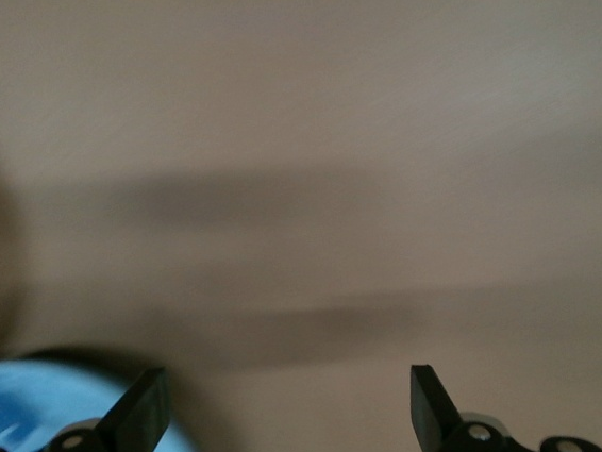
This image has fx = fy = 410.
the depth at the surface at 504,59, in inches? 7.8 in
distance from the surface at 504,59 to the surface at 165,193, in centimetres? 18.9 cm
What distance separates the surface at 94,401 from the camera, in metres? 0.238 m
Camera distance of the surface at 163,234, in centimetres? 23.2 cm
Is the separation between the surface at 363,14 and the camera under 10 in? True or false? true
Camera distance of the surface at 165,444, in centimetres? 24.4 cm
